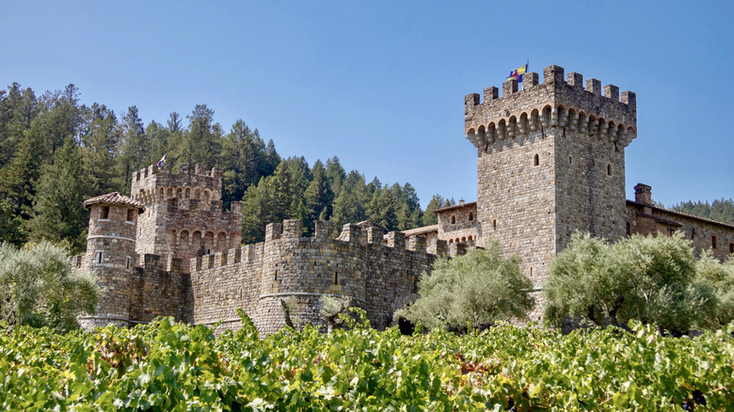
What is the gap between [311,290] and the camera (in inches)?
1055

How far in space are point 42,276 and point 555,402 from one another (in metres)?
21.6

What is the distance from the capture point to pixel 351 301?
27.0 m

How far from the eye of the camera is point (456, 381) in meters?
10.2

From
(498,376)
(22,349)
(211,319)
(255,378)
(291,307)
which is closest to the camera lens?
(255,378)

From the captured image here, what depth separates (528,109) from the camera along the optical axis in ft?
103

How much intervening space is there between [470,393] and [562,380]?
1650 millimetres

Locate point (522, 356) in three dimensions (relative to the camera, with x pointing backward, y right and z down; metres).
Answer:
(-14.12, 2.78, 2.68)

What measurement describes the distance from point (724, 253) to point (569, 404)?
32.9 meters

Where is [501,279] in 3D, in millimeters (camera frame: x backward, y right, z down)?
(-27391, 4649, 2561)

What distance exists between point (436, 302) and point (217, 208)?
18746 millimetres

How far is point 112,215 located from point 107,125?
50559mm

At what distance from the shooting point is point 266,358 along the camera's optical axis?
9688 millimetres

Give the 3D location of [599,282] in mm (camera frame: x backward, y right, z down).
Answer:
(-25906, 7637, 2515)

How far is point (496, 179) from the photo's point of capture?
1280 inches

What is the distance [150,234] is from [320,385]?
3422 centimetres

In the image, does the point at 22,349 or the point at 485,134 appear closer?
the point at 22,349

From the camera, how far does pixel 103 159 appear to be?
63375mm

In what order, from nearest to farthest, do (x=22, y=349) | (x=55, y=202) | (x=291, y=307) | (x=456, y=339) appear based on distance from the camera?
1. (x=22, y=349)
2. (x=456, y=339)
3. (x=291, y=307)
4. (x=55, y=202)

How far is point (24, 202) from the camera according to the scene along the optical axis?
5491cm

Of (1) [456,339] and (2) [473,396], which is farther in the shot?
(1) [456,339]

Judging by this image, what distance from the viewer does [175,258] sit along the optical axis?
3462 centimetres

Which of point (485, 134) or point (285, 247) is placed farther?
point (485, 134)
